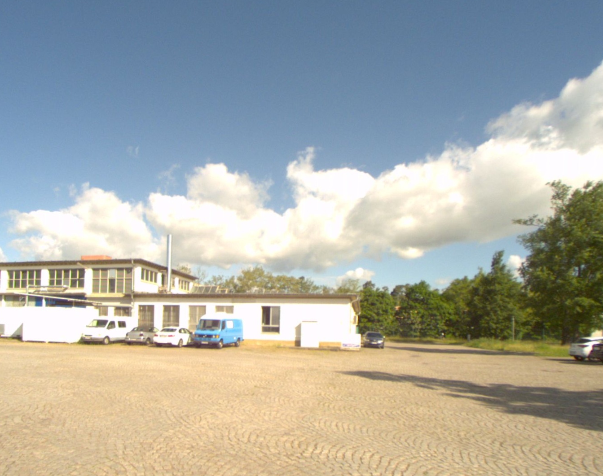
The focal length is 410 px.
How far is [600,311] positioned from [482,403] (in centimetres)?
2523

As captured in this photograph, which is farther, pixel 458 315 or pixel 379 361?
pixel 458 315

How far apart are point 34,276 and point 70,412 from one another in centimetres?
3759

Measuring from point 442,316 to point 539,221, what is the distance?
29374 millimetres

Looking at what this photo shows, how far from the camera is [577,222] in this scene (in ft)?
101

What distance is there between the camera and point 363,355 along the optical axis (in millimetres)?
26564

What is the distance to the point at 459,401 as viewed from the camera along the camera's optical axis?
11041 millimetres

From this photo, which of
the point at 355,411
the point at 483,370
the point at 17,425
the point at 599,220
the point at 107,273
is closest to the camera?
the point at 17,425

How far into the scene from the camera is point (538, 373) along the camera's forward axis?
1914 cm

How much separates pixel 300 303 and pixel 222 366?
56.7 feet

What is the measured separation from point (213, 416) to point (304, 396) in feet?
11.5

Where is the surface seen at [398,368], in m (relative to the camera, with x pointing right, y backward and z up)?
(4.59, -19.65, -6.29)

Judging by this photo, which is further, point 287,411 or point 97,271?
point 97,271

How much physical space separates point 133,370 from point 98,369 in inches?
46.8

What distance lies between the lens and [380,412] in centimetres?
865

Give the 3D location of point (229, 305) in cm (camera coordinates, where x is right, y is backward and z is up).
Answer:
(-607, -3294, -549)

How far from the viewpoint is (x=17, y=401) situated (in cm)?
700

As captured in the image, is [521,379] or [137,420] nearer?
[137,420]

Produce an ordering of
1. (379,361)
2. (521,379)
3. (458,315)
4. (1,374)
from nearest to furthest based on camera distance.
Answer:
(1,374) < (521,379) < (379,361) < (458,315)

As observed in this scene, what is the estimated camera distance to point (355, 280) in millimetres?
82417

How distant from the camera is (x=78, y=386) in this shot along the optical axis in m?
8.93

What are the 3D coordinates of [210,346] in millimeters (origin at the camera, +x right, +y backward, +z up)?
(-6194, -26256, -7175)

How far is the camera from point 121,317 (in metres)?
28.9
